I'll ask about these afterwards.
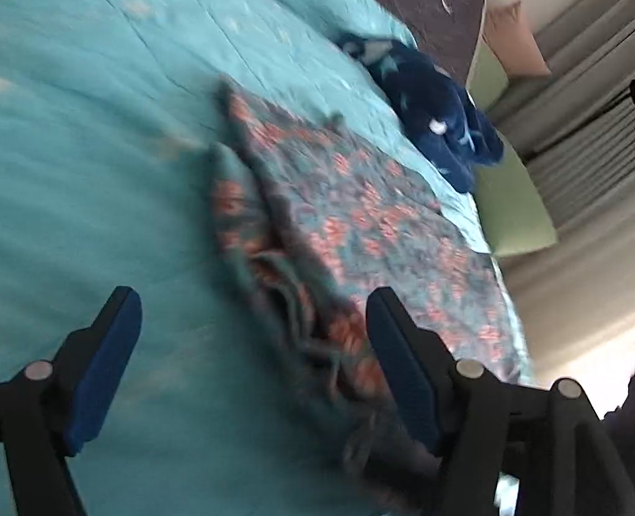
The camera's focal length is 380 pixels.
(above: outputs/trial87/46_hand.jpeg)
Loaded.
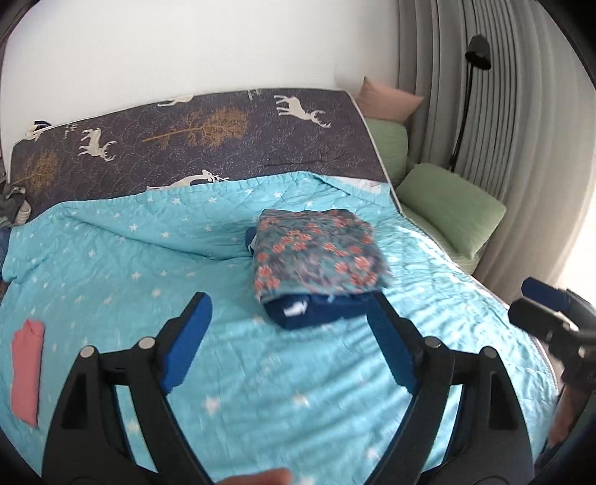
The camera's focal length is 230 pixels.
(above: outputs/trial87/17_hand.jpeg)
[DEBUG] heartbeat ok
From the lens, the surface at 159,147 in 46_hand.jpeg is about 17.0 cm away.
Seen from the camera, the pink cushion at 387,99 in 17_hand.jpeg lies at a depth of 98.4 cm.
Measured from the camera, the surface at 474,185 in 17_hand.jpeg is 78.1 cm away.
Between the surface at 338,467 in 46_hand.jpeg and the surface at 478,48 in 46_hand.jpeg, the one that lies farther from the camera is the surface at 478,48 in 46_hand.jpeg.
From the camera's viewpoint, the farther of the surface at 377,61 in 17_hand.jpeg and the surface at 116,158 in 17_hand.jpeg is the surface at 377,61 in 17_hand.jpeg.
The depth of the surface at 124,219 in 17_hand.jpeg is 59.3 cm.
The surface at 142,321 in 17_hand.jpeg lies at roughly 33.3 cm from the camera.
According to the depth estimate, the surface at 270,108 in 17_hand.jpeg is 92.7 cm from the camera.
